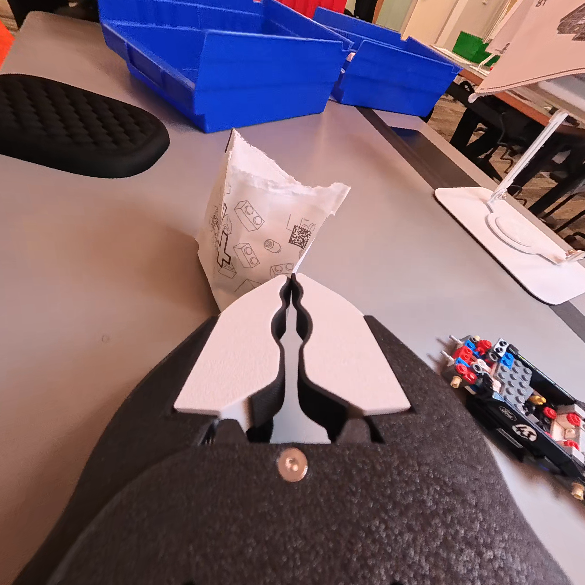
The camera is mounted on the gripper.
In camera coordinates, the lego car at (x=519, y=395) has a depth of 18.1 centimetres.
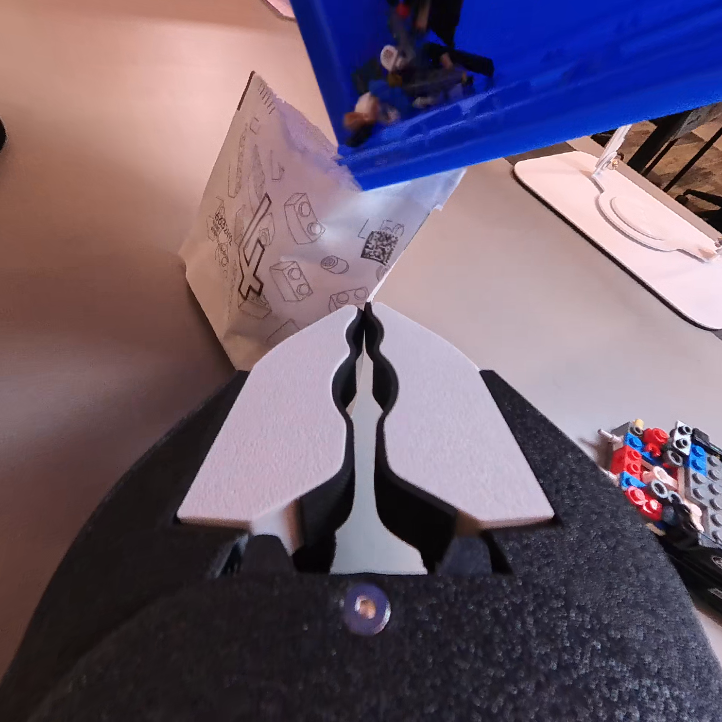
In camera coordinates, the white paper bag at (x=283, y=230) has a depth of 12.9 centimetres.
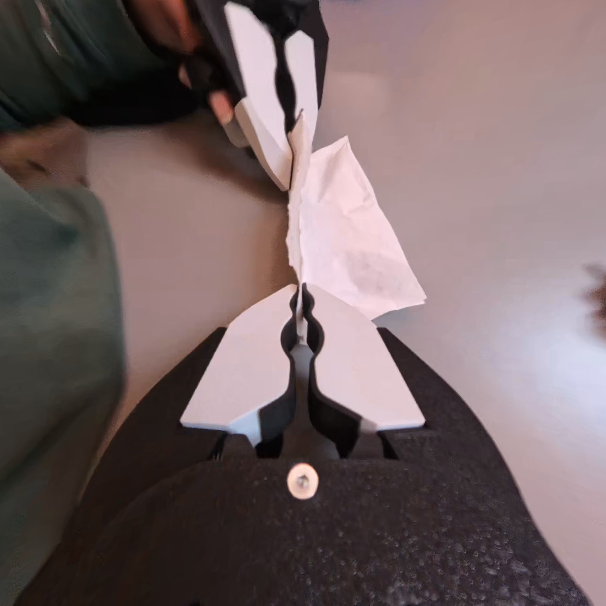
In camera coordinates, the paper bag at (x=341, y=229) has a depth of 15.4 centimetres.
